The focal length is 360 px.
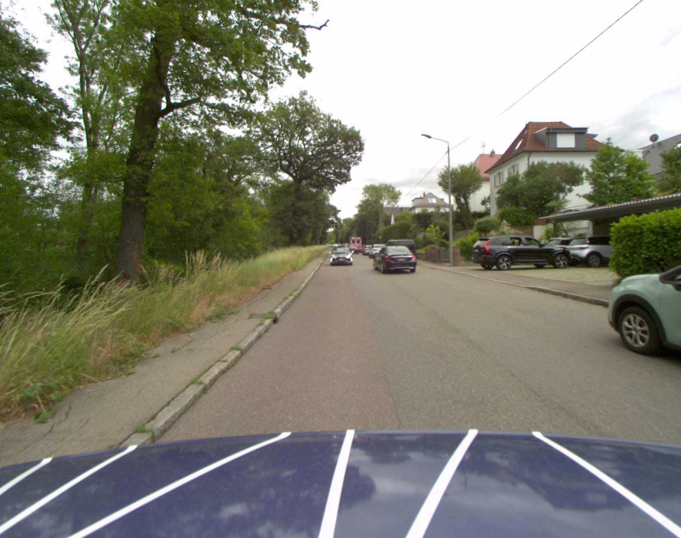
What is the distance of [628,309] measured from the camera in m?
4.59

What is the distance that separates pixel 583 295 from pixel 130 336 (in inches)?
410

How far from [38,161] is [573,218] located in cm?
3140

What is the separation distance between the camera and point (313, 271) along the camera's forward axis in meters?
21.8

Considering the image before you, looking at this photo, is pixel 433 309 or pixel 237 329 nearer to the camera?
pixel 237 329

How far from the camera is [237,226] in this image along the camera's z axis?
2407 centimetres

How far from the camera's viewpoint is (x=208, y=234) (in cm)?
1795

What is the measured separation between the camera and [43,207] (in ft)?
66.6

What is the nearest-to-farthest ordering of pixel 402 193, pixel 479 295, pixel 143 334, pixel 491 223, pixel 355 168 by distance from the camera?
pixel 143 334 → pixel 479 295 → pixel 491 223 → pixel 355 168 → pixel 402 193

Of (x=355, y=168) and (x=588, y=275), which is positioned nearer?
(x=588, y=275)

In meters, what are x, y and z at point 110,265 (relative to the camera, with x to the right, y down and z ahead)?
(-8.07, -0.16, 13.06)

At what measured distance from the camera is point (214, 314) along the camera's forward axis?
770cm

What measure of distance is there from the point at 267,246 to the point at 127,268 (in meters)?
20.3

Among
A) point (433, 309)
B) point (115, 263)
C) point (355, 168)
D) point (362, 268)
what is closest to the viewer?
point (433, 309)

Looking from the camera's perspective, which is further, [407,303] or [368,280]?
[368,280]

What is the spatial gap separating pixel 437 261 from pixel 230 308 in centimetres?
2076

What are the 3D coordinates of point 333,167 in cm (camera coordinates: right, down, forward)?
(-86, -1252, 4432)

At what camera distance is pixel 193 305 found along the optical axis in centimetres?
745

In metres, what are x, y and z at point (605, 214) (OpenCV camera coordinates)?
(14.12, -2.89, 18.73)

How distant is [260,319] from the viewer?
26.8ft

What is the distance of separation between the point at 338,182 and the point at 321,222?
644 cm

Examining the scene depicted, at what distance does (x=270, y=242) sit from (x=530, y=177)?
2504cm

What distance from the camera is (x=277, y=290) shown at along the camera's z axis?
43.7ft
